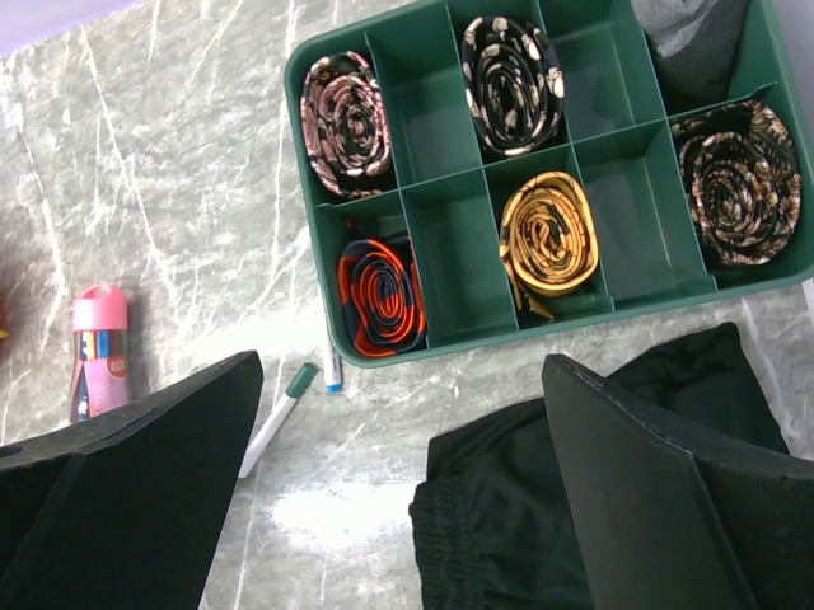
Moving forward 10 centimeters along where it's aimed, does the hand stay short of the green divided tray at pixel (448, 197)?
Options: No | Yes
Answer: Yes
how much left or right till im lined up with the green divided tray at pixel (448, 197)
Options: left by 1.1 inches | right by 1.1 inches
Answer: right by 1.1 inches
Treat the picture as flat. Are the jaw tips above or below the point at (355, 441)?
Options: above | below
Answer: above
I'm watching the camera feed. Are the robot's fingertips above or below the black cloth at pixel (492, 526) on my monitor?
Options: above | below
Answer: above
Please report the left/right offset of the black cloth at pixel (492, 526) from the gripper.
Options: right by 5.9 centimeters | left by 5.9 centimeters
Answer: right by 5.9 centimeters
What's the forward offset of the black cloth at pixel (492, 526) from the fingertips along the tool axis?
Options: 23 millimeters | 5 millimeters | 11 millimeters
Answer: 23 millimeters
